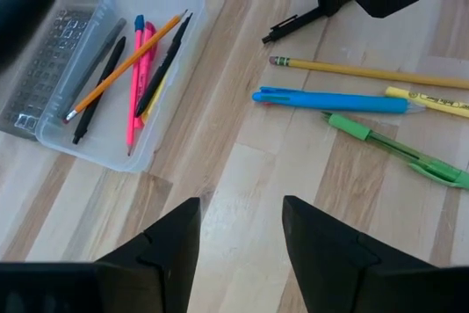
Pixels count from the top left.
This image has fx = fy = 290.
### If the image is given a quarter turn clockwise, would the blue pen at (x=288, y=97) end up below or above the green pen at (x=438, y=171)?
above

### After a quarter turn clockwise, is the green pen at (x=438, y=171) above or below the blue pen at (x=288, y=97)?
below

### If you slide a card upward over the picture from the bottom, which of the green pen at (x=438, y=171) or the blue pen at (x=288, y=97) disappears sooner?
the green pen

